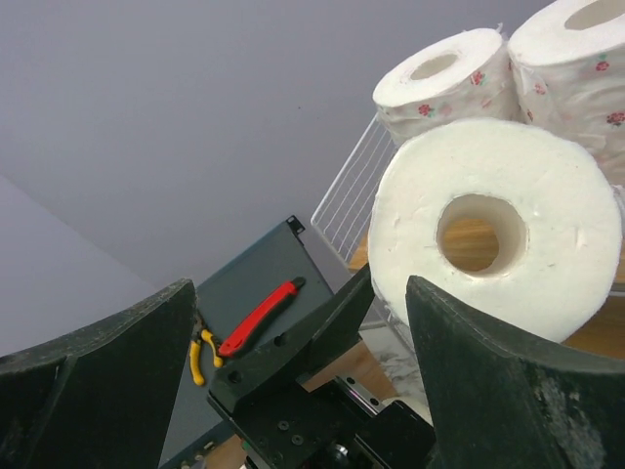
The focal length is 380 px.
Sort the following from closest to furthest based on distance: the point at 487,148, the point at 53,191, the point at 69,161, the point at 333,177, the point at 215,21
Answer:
the point at 487,148 → the point at 215,21 → the point at 333,177 → the point at 69,161 → the point at 53,191

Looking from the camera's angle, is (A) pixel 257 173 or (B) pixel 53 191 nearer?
(A) pixel 257 173

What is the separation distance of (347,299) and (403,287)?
0.047m

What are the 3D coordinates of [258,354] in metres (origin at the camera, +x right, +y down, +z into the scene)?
(-0.031, 0.063, 0.206)

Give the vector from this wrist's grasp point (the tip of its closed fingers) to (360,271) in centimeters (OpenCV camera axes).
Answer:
(3.3, 0.1, 8.0)

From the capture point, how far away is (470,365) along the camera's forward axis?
8.7 centimetres

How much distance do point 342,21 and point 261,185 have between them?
0.978 feet

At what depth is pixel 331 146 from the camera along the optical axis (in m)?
0.600

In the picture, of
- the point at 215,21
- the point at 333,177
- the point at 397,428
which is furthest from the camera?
the point at 333,177

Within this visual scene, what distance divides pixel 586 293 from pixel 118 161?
2.356ft

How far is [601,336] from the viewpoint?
14.36 inches

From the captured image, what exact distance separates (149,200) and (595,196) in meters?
0.727

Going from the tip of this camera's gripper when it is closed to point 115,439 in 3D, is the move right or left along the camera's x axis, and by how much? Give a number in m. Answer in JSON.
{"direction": "left", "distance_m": 0.041}

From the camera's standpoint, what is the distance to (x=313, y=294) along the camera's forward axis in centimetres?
55.9

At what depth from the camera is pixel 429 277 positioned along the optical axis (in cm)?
17.8

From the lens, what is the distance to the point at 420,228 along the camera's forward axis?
18.1cm

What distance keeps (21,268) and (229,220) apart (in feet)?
1.271

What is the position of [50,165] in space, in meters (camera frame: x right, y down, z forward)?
(-0.497, -0.133, 0.712)

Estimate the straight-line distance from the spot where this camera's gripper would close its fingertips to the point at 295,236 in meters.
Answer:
0.522

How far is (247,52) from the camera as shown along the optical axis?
1.729 feet

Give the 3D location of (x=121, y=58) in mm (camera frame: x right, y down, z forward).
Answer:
(-281, -259, 551)

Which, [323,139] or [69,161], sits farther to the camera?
[69,161]

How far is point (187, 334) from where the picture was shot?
0.139m

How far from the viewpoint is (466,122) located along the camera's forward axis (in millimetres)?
177

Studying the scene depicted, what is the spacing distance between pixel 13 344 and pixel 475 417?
31.68 inches

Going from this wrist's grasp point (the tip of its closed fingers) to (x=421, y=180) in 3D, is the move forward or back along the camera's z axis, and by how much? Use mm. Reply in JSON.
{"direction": "forward", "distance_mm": 33}

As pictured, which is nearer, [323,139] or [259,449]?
[259,449]
